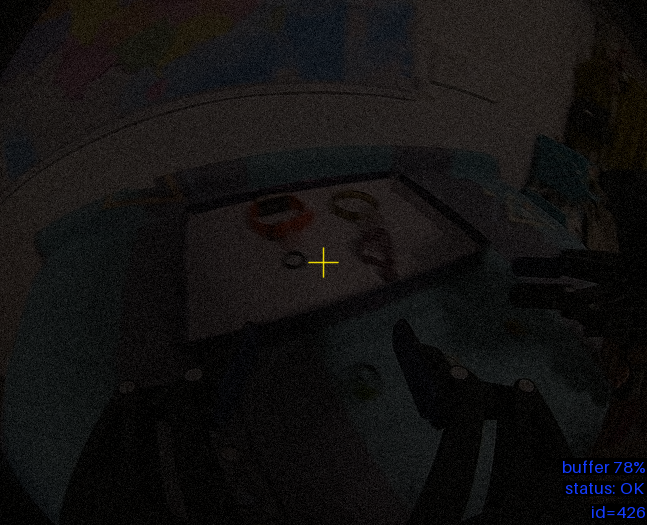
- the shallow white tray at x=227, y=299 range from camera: 20 cm
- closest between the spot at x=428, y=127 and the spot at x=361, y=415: the spot at x=361, y=415
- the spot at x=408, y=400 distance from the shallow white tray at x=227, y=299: 16 cm
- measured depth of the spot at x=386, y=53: 30 cm
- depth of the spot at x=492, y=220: 32 cm
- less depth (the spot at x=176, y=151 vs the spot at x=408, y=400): the spot at x=408, y=400
